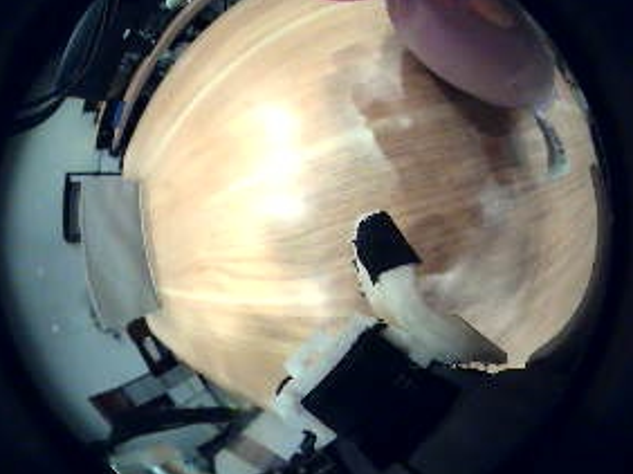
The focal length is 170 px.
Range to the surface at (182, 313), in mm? 240 mm
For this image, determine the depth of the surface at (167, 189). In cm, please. 20.6 cm
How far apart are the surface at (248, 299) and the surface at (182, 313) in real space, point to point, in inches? 8.0 in
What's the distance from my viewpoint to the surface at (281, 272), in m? 0.140 m
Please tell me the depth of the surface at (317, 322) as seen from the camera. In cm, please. 13.5 cm
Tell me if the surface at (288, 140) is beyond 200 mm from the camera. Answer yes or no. no
